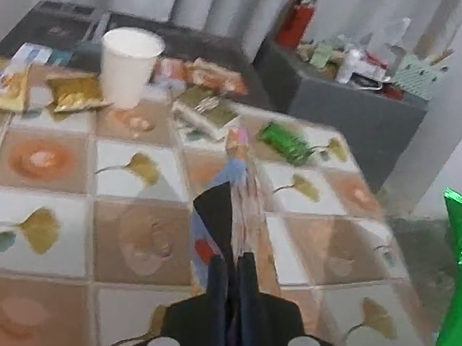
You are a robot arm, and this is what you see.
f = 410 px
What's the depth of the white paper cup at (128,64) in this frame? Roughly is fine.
Its depth is about 46 centimeters.
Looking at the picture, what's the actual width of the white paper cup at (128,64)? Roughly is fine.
That'd be about 7 centimeters.
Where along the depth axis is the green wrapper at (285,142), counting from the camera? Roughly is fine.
Maybe 55 centimeters.
